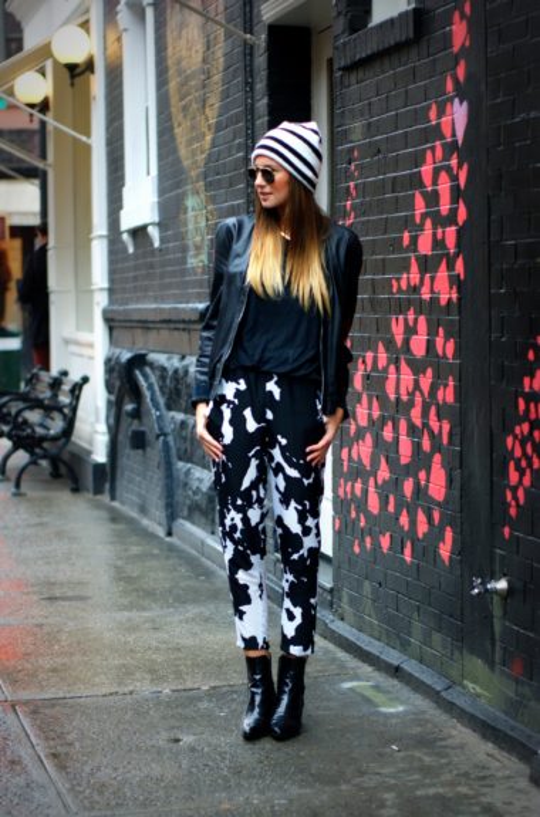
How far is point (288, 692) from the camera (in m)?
4.850
